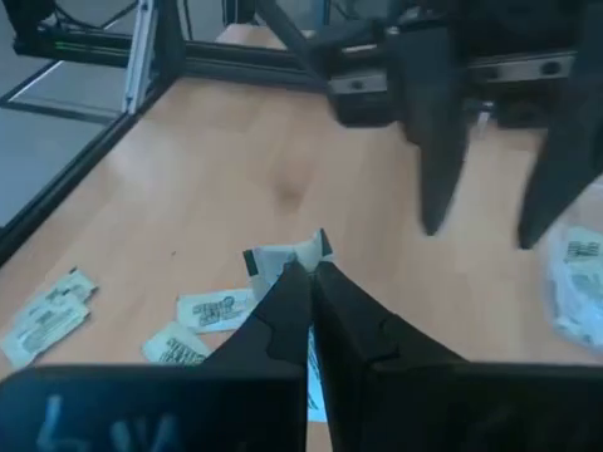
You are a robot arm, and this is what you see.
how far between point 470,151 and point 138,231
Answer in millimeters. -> roughly 360 mm
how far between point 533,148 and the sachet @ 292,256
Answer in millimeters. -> roughly 453 mm
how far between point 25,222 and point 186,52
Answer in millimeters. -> roughly 334 mm
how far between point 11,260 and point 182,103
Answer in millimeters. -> roughly 286 mm
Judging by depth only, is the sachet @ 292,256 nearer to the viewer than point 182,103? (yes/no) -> yes
